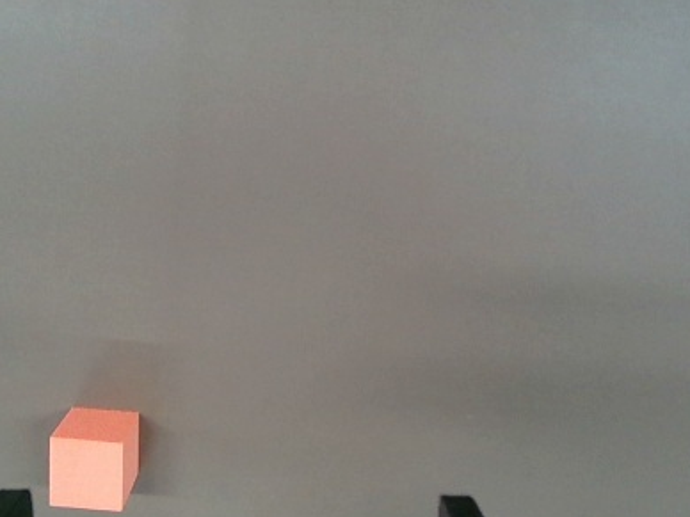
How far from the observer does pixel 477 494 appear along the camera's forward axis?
64.2 centimetres

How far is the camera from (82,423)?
1.860ft

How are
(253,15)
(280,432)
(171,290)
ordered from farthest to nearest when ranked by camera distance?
(280,432), (171,290), (253,15)

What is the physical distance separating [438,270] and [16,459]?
41.3 cm

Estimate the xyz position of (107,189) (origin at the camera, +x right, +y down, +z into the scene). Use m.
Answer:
(-0.196, -0.057, 0.552)

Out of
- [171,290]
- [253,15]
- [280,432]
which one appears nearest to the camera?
[253,15]

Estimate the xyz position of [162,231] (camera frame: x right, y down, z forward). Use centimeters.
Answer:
(-15.2, -2.2, 56.4)

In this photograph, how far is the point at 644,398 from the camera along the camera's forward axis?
63.3 centimetres

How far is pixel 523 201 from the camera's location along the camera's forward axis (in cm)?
58.3

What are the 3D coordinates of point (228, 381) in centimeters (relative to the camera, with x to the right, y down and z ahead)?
(-10.3, 10.8, 59.9)

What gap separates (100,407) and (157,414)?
0.167 ft

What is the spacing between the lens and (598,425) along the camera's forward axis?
0.636 meters

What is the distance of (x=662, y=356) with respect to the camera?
625 mm

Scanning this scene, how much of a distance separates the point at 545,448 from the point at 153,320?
368 millimetres

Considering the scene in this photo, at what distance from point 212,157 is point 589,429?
16.17 inches

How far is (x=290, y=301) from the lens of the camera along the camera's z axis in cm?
58.7

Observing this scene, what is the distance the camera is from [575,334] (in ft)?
2.013

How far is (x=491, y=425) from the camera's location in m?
0.627

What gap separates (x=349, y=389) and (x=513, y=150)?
24.6 centimetres

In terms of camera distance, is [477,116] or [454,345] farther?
[454,345]

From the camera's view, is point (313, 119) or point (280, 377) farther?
point (280, 377)

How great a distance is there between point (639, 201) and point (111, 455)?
1.583 feet

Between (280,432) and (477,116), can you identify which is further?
(280,432)
